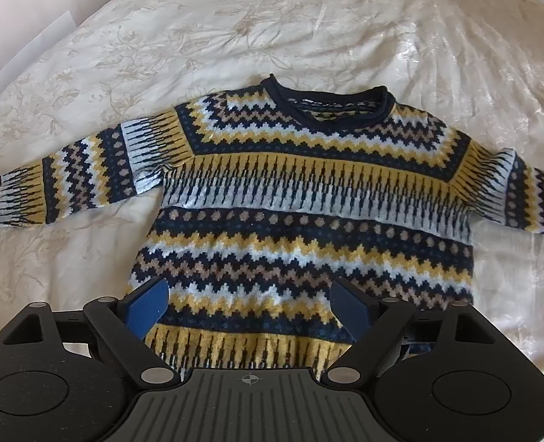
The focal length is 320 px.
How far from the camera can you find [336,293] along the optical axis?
0.134m

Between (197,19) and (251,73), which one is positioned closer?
(251,73)

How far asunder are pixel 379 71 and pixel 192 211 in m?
0.377

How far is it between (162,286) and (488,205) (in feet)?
1.316

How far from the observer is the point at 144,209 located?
367 mm

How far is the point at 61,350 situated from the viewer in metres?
0.061

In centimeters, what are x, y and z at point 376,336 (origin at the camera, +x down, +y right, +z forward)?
(3.2, 2.9, 8.0)

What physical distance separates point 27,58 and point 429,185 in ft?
5.321

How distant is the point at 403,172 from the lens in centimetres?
37.8

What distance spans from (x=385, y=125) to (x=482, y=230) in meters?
0.195

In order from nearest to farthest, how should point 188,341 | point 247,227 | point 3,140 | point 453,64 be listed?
point 188,341 → point 247,227 → point 3,140 → point 453,64

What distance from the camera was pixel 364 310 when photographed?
10.5 centimetres

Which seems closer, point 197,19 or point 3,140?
point 3,140

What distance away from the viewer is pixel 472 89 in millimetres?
464

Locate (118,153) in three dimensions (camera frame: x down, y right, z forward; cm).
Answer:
(-9.3, -21.2, 39.5)

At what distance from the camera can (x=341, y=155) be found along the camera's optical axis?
15.41 inches

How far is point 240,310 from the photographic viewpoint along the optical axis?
0.995 feet

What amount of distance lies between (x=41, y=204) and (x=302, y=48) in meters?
0.500

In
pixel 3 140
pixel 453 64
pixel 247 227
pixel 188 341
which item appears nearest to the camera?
pixel 188 341

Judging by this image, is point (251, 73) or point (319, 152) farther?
point (251, 73)

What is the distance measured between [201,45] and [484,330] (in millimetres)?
598

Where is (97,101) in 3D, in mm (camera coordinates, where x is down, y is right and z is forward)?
(-201, -293, 447)

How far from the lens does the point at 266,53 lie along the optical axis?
490mm
